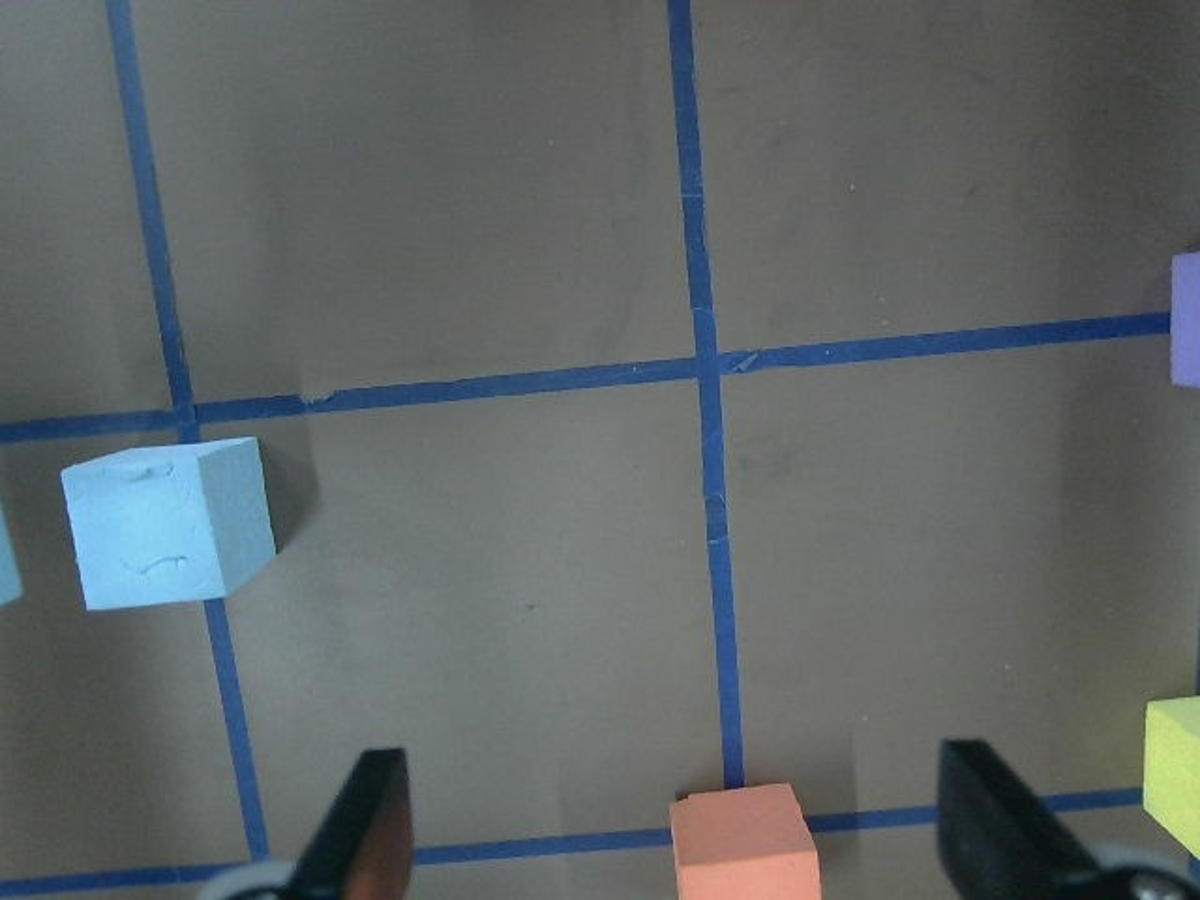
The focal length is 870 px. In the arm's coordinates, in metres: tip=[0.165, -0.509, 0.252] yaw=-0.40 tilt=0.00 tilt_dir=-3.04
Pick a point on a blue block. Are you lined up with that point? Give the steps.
Blue block: pixel (169, 520)
Where the gripper would land: (632, 511)
Gap right in the image ≈ -0.188 m
Gap up in the image ≈ 0.012 m
Image right, in the arm's axes = (cos(yaw), sin(yaw)) = (cos(-0.40), sin(-0.40)) = (0.921, -0.389)
Image up, in the arm's axes = (-sin(yaw), cos(yaw)) = (0.389, 0.921)
Move = gap right · image right + gap up · image up = -0.188 · (0.921, -0.389) + 0.012 · (0.389, 0.921) = (-0.168, 0.084) m
New position = tip + move = (0.165, -0.509) + (-0.168, 0.084) = (-0.003, -0.425) m
Length of the move = √((-0.168)² + 0.084²) = 0.188 m
Lined up (within 0.02 m)? 0.188 ≥ 0.02, so no
